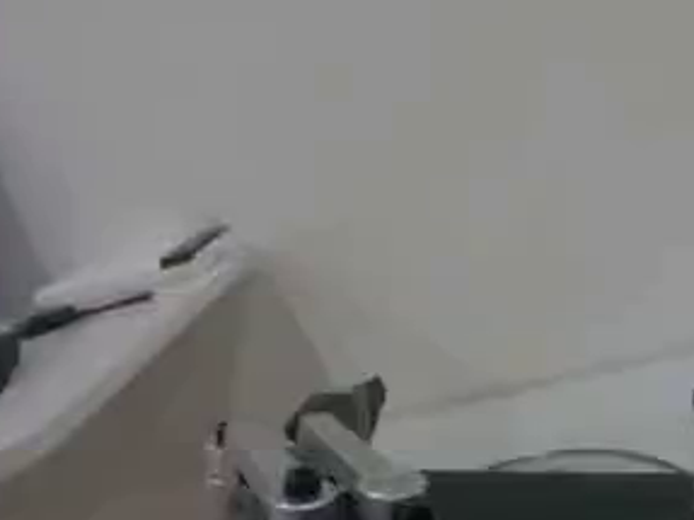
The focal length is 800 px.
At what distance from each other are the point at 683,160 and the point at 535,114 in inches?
5.60

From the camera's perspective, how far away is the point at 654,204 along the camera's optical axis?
0.70 meters

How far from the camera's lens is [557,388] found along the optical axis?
2.517ft

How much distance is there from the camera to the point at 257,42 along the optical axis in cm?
76.2

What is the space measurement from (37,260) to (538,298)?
1.699 ft

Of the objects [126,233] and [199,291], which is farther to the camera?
[126,233]

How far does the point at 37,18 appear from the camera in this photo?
2.673 ft

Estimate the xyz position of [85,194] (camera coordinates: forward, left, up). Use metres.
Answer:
(0.862, 0.255, 0.068)

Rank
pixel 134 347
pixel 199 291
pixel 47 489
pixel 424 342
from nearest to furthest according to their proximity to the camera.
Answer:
pixel 134 347 < pixel 199 291 < pixel 424 342 < pixel 47 489

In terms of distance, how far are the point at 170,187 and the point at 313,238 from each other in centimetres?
15.0

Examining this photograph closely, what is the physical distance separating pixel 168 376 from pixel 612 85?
55.0 centimetres

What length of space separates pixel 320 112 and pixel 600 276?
0.31 m

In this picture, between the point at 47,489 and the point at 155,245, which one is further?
the point at 47,489

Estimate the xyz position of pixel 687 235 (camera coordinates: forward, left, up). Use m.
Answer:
(0.703, -0.318, 0.021)

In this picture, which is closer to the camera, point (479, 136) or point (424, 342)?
point (479, 136)

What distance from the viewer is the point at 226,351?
0.88m

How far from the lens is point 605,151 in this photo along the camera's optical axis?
2.299 ft

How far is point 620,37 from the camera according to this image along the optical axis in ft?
2.18

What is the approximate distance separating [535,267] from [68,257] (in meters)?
0.48

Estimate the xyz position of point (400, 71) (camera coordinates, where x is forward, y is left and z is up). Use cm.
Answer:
(73.3, -5.0, 17.5)

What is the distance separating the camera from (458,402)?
0.82 meters

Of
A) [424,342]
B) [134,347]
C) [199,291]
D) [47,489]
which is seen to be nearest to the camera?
[134,347]

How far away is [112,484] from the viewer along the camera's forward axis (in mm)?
971
